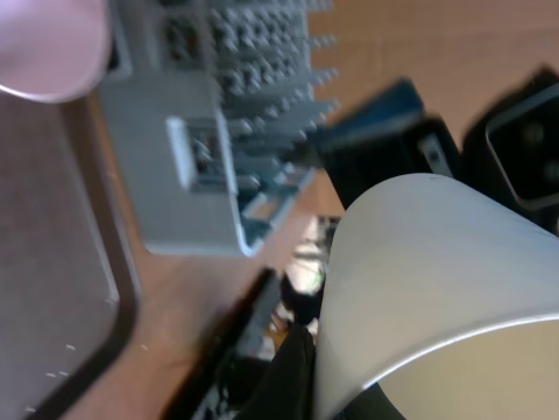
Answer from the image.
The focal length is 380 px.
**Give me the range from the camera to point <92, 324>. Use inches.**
roughly 12.3 in

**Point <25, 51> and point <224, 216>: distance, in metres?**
roughly 0.171 m

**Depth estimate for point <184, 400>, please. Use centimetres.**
roughly 43.8 cm

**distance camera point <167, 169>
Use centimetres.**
roughly 32.1 cm

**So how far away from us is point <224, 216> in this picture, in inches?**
roughly 12.9 in

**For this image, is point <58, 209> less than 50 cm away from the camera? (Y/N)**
Y

